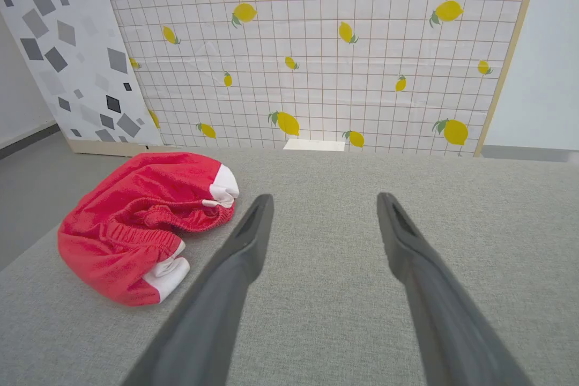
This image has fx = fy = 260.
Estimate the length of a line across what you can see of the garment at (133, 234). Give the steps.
True span ≈ 15.8 cm
Endpoints: (92, 288), (197, 155)
Span in the image = √((197 − 92)² + (288 − 155)²) = 169 px
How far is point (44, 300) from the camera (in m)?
0.225
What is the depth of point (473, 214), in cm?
29.7
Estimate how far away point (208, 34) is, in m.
0.756
